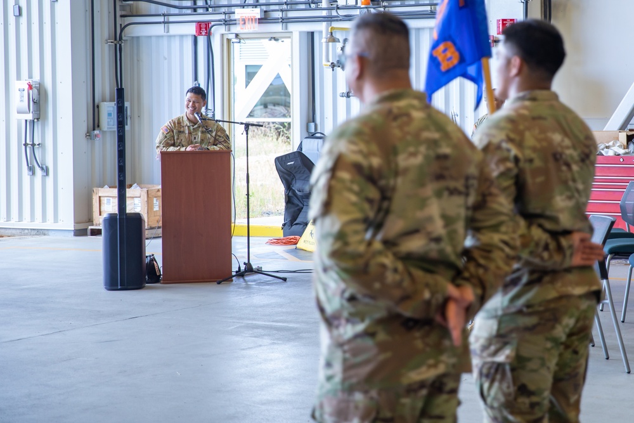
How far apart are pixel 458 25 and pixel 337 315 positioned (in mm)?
2184

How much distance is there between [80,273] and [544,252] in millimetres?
11894

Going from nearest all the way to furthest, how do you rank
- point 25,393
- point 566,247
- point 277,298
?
point 566,247 < point 25,393 < point 277,298

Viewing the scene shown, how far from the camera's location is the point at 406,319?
11.1ft

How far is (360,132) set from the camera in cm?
323

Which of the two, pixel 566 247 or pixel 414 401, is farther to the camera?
pixel 566 247

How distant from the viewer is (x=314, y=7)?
21.2 meters

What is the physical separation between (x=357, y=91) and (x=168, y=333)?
23.5ft

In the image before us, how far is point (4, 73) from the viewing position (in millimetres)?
22370

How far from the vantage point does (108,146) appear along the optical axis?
75.5 ft

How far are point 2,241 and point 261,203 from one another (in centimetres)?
421

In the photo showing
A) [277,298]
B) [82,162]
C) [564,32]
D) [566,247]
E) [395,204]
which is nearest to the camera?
[395,204]

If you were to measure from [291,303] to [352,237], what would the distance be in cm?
949

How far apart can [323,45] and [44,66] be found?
431cm

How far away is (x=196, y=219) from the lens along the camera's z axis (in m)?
14.4

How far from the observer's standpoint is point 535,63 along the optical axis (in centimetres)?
436

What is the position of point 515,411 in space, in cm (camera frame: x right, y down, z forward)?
(54, 55, 416)

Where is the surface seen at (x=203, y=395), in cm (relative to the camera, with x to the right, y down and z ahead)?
(-58, 95, 781)

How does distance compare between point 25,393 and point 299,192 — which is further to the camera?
point 299,192

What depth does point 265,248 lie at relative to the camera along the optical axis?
19.5 m

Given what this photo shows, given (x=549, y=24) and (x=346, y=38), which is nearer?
(x=549, y=24)

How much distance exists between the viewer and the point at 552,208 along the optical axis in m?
4.22

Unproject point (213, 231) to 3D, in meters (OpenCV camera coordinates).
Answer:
(-0.99, 0.19, 14.48)
